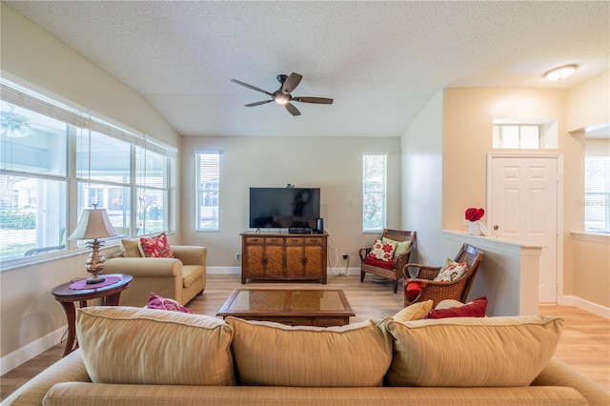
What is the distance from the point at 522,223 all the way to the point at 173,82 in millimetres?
4837

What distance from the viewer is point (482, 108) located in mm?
3299

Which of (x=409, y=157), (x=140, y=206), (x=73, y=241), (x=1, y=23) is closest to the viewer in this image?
(x=1, y=23)

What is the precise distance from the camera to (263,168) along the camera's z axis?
4.79 metres

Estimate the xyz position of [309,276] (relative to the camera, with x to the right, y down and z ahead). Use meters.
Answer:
(0.07, 1.22, 4.20)

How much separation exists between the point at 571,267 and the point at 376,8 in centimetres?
393

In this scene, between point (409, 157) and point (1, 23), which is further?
point (409, 157)

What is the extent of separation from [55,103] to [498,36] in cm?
417

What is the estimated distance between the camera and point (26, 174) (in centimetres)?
219

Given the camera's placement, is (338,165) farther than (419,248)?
Yes

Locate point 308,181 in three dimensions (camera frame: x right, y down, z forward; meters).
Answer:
(0.06, -0.40, 4.80)

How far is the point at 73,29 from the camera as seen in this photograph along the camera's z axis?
2328mm

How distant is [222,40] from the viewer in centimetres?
247

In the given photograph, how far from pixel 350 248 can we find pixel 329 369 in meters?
4.04

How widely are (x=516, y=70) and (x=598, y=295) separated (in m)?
2.84

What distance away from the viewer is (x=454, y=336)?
885mm

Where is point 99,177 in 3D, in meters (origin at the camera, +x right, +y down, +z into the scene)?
(-2.40, -0.30, 2.98)

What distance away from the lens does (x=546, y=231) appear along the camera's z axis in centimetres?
328

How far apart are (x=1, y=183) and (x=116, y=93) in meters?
1.63

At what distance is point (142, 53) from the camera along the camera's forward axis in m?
2.71

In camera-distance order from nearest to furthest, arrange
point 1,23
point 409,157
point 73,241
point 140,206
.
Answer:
point 1,23 < point 73,241 < point 140,206 < point 409,157

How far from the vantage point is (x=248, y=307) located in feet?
7.29
